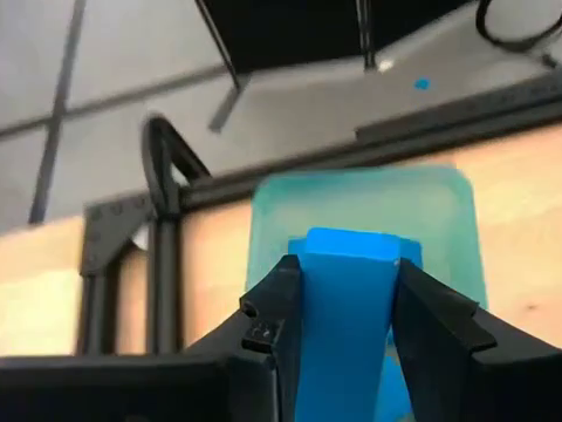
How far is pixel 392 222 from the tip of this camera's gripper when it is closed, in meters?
0.17

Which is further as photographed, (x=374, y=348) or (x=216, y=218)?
(x=216, y=218)

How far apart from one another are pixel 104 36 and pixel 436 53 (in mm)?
1608

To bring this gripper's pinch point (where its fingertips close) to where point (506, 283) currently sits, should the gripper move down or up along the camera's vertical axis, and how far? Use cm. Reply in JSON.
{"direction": "down", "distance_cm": 2.6}

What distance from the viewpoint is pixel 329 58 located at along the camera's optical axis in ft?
4.71

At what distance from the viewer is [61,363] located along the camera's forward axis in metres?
0.04

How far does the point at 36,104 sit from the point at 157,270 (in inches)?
78.78

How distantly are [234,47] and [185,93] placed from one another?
0.35 m

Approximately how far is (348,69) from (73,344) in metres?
1.40

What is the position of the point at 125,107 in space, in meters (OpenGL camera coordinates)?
(-0.670, 0.450, -1.705)

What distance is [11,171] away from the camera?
1.73 metres

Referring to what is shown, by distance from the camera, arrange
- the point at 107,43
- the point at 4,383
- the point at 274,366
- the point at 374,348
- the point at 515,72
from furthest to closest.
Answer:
the point at 107,43, the point at 515,72, the point at 374,348, the point at 274,366, the point at 4,383

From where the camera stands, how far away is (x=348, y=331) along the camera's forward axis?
9.7 cm

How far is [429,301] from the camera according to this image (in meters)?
0.07

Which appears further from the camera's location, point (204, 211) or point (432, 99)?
point (432, 99)

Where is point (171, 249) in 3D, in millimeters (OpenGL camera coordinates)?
(-82, -29, -294)

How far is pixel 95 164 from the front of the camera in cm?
160.7

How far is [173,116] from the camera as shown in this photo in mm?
1599

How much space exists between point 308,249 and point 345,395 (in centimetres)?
4.4

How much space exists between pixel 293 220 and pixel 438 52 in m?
1.37

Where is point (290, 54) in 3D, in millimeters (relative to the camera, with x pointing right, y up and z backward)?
(40, 587, -1430)

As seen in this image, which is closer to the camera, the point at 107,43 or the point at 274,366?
the point at 274,366

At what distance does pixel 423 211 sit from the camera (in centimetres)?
26.7

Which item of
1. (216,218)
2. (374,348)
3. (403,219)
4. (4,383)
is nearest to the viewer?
(4,383)

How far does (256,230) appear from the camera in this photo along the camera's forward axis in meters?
0.28

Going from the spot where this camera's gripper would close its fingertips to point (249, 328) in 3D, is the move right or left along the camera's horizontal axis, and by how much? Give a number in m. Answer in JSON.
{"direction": "left", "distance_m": 0.024}

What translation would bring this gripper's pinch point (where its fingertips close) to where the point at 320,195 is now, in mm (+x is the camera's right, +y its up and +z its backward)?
(12, 32, -181)
